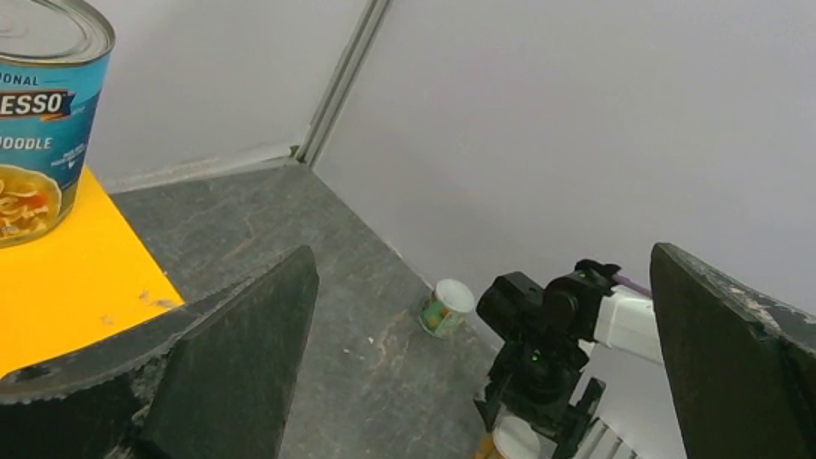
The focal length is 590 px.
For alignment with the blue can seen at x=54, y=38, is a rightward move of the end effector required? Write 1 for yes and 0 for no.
0
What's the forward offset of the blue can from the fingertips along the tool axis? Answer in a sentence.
That'd be 14cm.
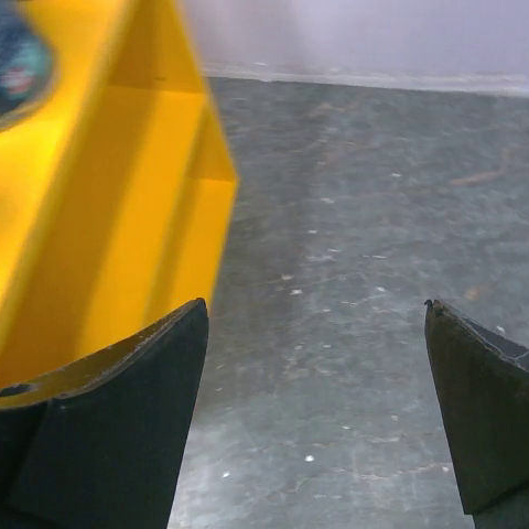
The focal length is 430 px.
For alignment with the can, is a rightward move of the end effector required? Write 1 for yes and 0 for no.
0
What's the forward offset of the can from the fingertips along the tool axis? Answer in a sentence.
That'd be 14cm.
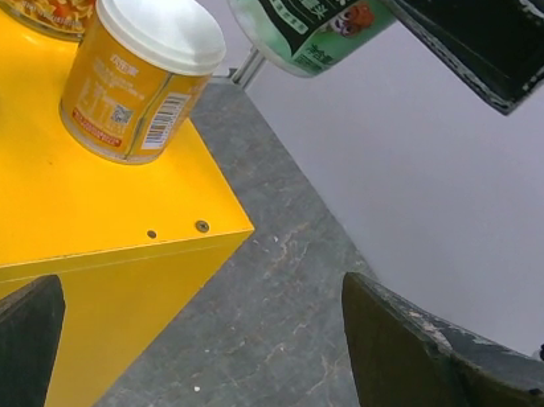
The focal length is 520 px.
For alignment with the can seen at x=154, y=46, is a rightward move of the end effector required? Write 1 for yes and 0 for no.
0
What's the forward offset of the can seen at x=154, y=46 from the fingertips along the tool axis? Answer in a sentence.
That'd be 12cm.
